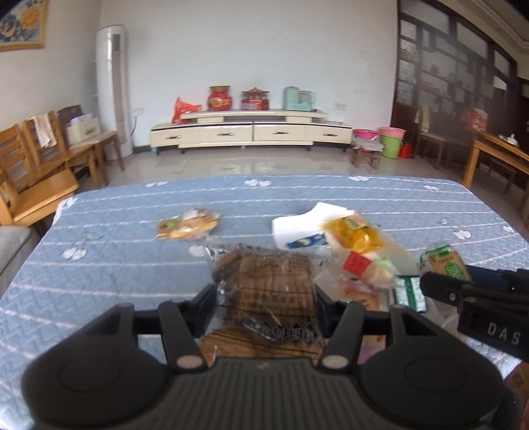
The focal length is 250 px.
the lone snack bag located at [186, 225] measured width ... 49 millimetres.
the green-labelled packet located at [446, 263] vs the lone snack bag located at [186, 225] farther ... The lone snack bag.
distance from camera to the tabletop located at [115, 251] ... 389 millimetres.
